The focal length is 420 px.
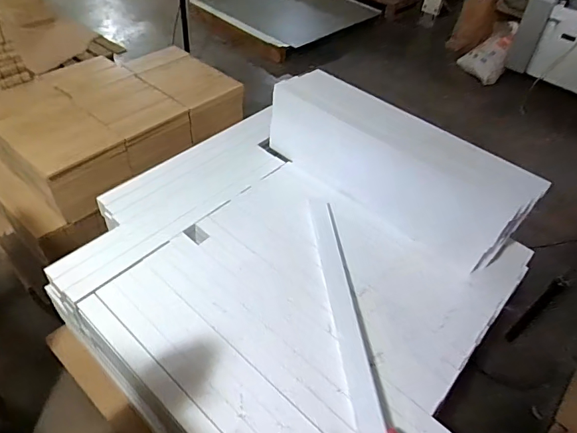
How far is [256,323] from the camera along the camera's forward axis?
1013mm

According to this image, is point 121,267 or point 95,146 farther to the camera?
point 95,146

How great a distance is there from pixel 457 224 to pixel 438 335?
298mm

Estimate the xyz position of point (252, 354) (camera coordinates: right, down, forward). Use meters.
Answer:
(-0.082, 0.314, 0.957)

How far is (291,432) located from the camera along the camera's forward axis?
85.2cm

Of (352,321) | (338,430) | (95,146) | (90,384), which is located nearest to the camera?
(338,430)

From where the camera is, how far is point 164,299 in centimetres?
103.4

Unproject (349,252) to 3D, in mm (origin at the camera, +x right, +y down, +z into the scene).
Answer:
(181, 105, 1241)

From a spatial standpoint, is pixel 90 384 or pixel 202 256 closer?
pixel 202 256

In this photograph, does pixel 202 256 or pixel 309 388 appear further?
pixel 202 256

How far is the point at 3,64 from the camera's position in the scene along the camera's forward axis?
1611 millimetres

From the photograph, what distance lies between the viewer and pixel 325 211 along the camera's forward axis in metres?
1.22

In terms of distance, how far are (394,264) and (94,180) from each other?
44.39 inches

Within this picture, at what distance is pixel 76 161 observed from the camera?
1.42 meters

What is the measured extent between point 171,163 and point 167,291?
49.0cm

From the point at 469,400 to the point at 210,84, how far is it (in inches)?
66.11

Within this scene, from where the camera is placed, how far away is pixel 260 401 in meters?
0.89

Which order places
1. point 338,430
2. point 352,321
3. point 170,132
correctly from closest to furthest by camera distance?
point 338,430, point 352,321, point 170,132

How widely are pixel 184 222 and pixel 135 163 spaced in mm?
580

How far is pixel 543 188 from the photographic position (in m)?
1.02

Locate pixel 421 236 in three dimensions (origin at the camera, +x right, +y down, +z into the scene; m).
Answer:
(0.375, 0.055, 1.179)

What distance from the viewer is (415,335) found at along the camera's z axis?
101.4 centimetres

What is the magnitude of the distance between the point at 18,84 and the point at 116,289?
3.780 feet
